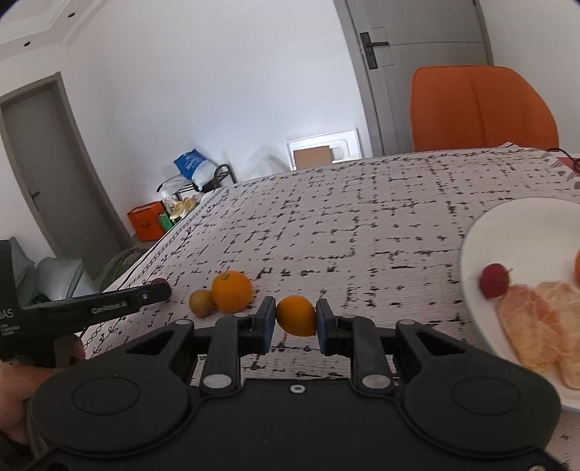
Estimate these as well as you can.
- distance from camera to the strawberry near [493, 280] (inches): 5.8
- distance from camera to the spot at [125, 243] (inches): 93.6
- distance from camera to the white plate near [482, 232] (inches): 7.0
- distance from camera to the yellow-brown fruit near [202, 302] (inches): 9.2
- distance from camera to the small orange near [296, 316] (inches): 4.9
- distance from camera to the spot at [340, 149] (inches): 63.7
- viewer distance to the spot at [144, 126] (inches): 72.2
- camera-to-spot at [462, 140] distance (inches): 22.3
